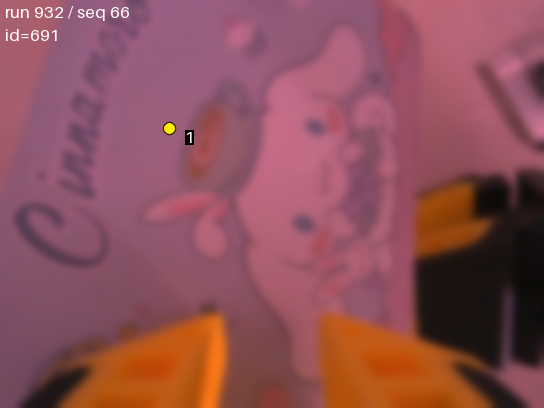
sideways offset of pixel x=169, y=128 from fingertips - Left: 0.03 m.
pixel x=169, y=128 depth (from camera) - 0.10 m.
